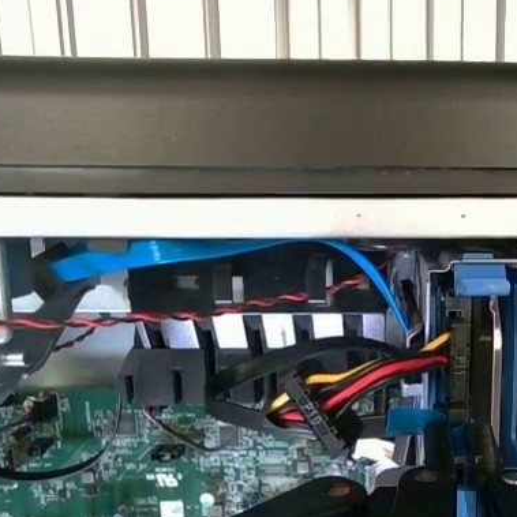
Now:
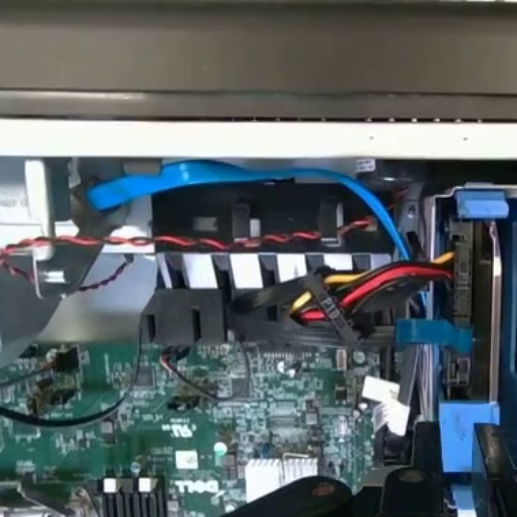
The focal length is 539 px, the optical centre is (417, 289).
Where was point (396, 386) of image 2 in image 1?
[390, 445]
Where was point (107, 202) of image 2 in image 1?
[73, 275]
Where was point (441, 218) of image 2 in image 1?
[436, 292]
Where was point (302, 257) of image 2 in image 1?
[289, 317]
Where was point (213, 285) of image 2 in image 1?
[195, 345]
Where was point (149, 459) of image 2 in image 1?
[132, 509]
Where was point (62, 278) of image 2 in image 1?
[21, 362]
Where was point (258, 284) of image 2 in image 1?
[243, 344]
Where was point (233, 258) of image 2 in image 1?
[216, 319]
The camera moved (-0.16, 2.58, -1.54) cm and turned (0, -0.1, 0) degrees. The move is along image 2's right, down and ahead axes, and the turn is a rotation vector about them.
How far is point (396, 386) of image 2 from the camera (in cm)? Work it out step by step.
Same point in image 1: (390, 445)
Lens distortion: small
With the camera's turn undone = (390, 445) rotated by (0, 0.1, 0) degrees = (391, 445)
Parallax in y = 445 - 386 = 59 px
Pixels from centre = 445 - 289 = 156 px
Depth = (focal length · move down - pixels from centre · move ahead) / parallax = (539 · 2.58 - 156 · (-1.54)) / 59 = (1390.62 - (-240.24)) / 59 = 1630.86 / 59 = 27.6 cm
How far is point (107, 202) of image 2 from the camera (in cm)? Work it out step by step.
Same point in image 1: (73, 275)
Lens distortion: small
With the camera's turn undone = (73, 275) rotated by (0, 0.1, 0) degrees = (74, 275)
Parallax in y = 275 - 202 = 73 px
Pixels from centre = 275 - 289 = -14 px
Depth = (focal length · move down - pixels from centre · move ahead) / parallax = (539 · 2.58 - (-14) · (-1.54)) / 73 = (1390.62 - 21.56) / 73 = 1369.06 / 73 = 18.8 cm
